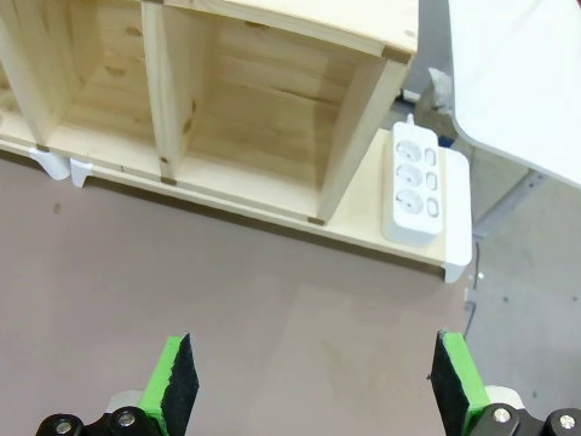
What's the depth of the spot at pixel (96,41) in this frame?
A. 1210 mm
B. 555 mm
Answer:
B.
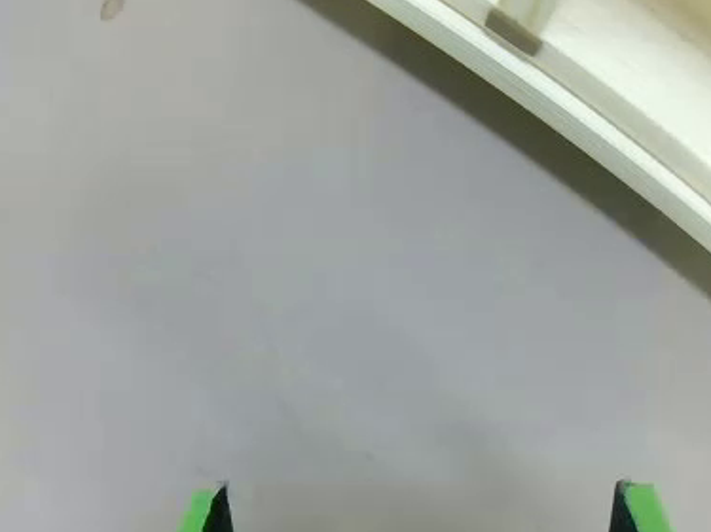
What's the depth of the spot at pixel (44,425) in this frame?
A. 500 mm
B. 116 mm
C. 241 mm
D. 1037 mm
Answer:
C.
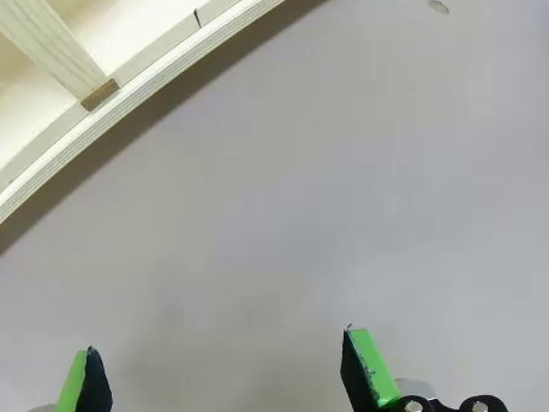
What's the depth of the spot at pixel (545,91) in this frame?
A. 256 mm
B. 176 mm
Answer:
A.
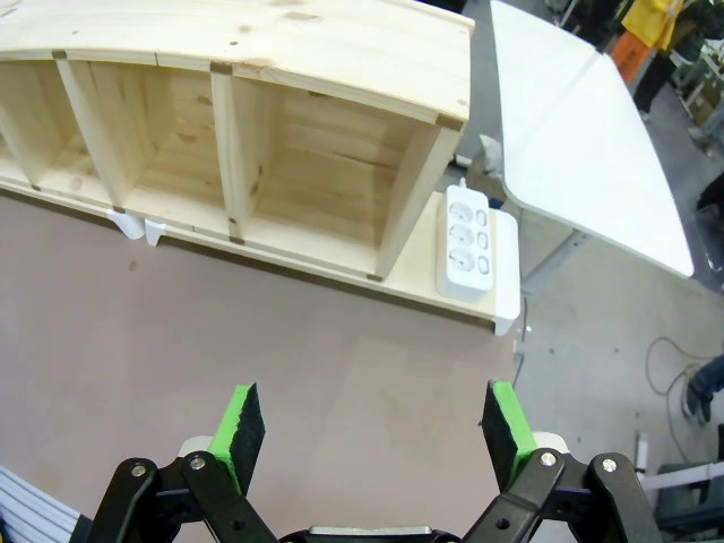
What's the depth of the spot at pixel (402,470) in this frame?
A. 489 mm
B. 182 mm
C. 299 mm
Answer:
A.
